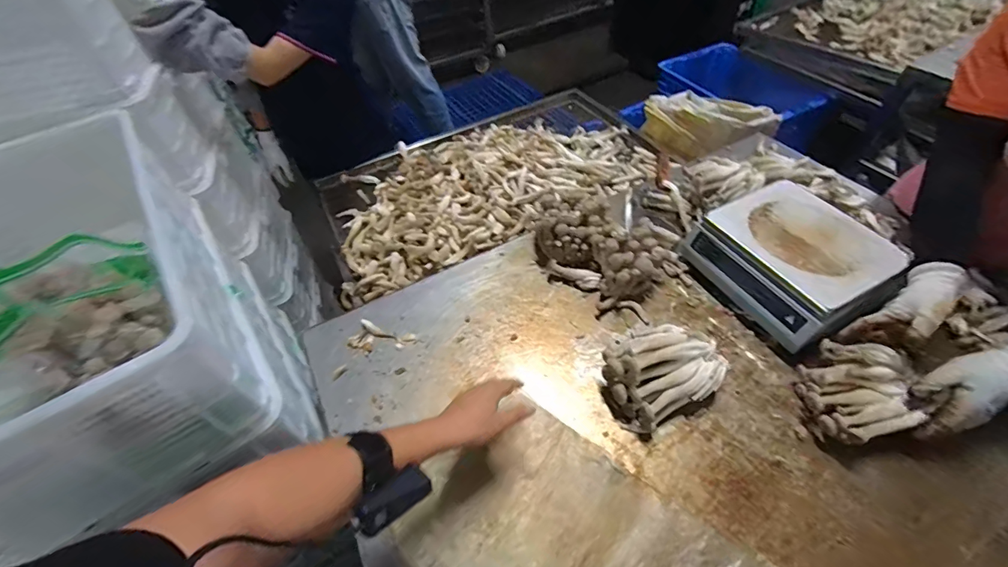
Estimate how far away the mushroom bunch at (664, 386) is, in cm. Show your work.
Endpoints: (610, 405), (712, 340)
Real span ~ 18.4 cm
Span in pixels = sqrt((712 - 610)**2 + (405 - 340)**2) = 121 px
Focal length ~ 430 px
Depth = focal length * real span / span in pixels = 430 * 18.4 / 121 = 65.4 cm
